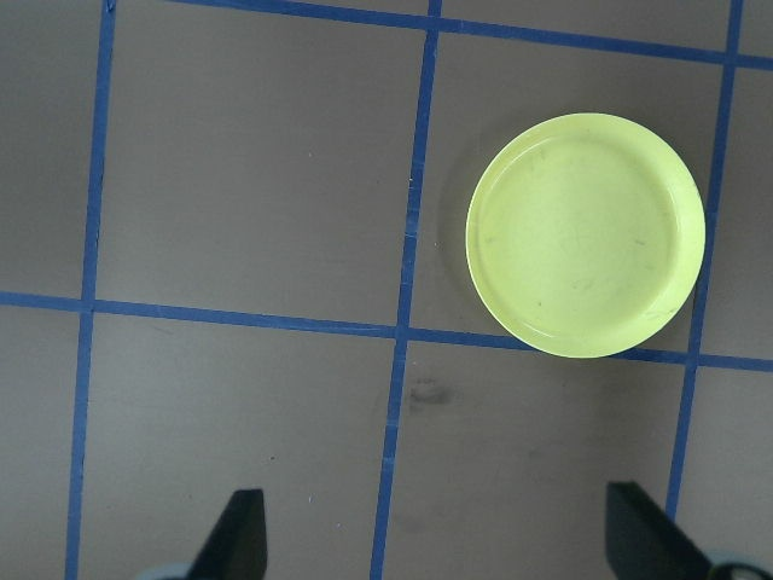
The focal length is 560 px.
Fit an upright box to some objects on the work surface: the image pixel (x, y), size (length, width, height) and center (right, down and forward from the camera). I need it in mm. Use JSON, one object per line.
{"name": "yellow plate", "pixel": [585, 235], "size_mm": [180, 180, 15], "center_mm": [154, -40, 434]}

